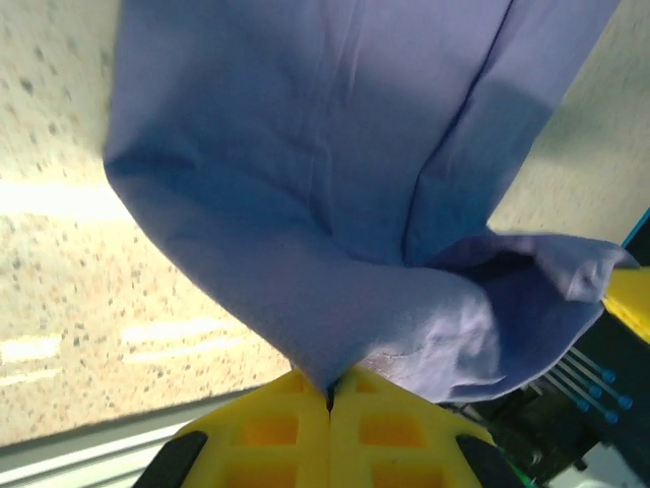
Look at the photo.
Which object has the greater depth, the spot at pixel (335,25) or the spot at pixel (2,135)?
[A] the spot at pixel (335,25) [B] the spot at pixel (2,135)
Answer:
[A] the spot at pixel (335,25)
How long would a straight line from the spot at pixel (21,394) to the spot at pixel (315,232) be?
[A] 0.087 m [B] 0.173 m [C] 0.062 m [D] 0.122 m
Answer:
[B] 0.173 m
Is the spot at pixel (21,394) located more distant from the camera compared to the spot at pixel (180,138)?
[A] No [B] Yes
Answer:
[B] Yes
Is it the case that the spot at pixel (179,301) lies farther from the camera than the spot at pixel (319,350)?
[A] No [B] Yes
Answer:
[B] Yes
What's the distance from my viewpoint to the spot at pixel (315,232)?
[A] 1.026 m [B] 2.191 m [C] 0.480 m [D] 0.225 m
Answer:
[D] 0.225 m
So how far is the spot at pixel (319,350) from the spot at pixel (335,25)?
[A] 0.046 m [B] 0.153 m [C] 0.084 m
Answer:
[B] 0.153 m
